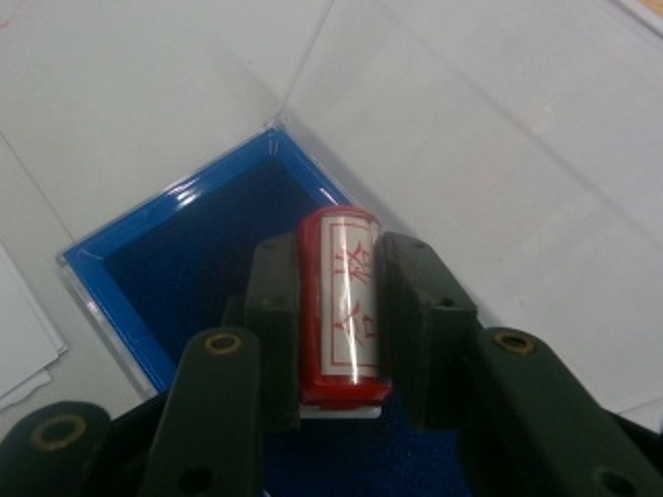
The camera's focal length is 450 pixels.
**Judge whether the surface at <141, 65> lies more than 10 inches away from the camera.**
nope

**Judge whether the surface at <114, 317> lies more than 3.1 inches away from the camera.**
yep

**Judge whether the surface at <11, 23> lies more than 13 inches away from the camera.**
nope

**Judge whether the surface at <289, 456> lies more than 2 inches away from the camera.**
yep

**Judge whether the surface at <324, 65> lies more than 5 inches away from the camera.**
yep

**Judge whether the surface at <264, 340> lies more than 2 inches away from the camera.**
yep

